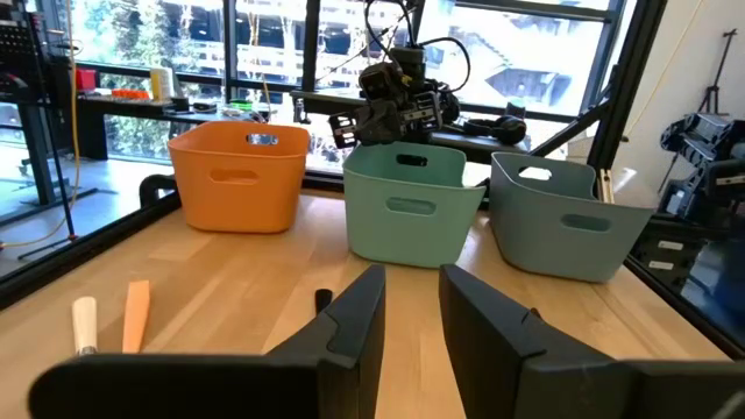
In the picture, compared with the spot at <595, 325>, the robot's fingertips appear higher.
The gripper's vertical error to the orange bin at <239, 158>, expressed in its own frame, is 0.05 meters down.
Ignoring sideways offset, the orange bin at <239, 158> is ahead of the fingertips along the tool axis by 0.40 meters.
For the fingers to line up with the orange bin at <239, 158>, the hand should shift 0.19 meters left.
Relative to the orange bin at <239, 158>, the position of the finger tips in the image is lower.
